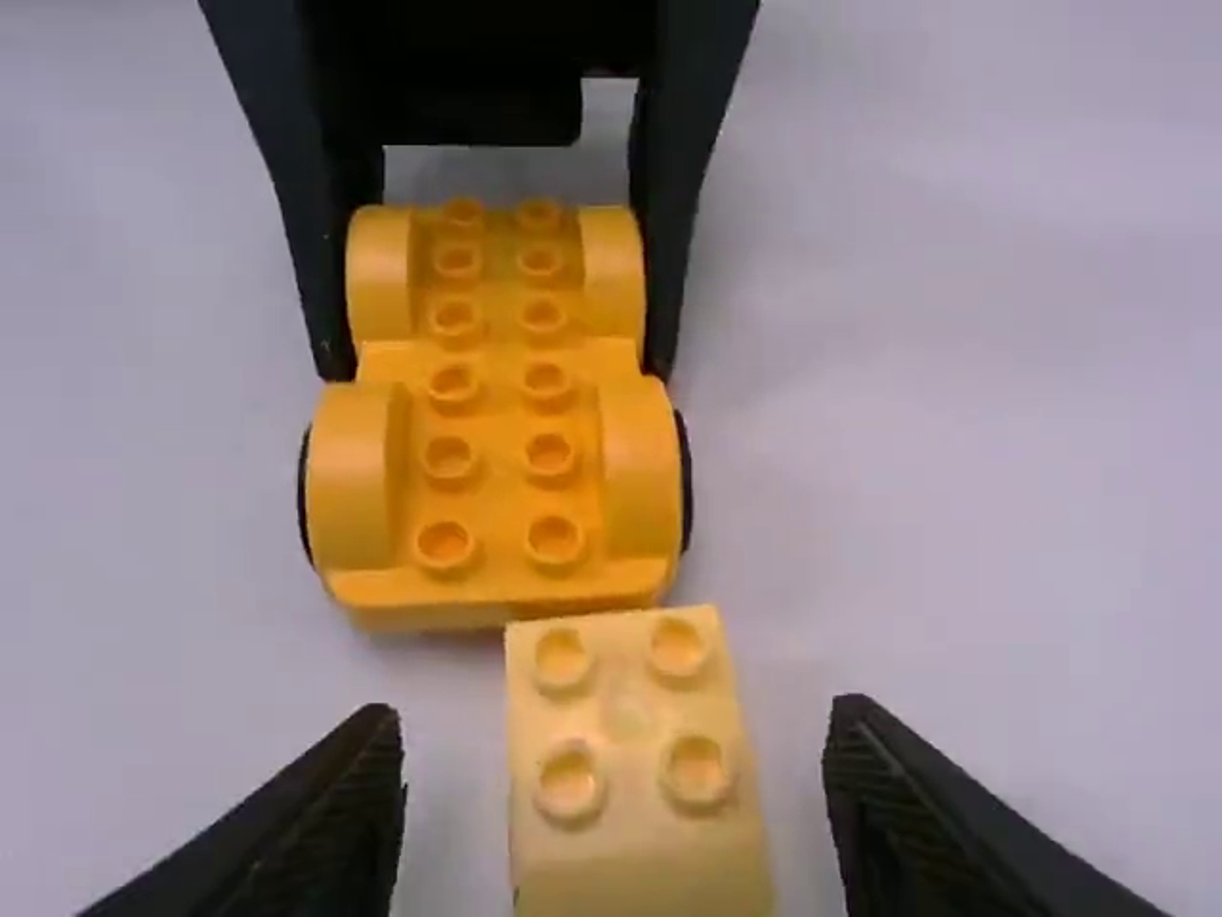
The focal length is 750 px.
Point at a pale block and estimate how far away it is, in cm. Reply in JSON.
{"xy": [632, 767], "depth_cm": 9.4}
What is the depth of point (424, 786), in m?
0.116
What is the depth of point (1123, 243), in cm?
20.0
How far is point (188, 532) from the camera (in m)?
0.142
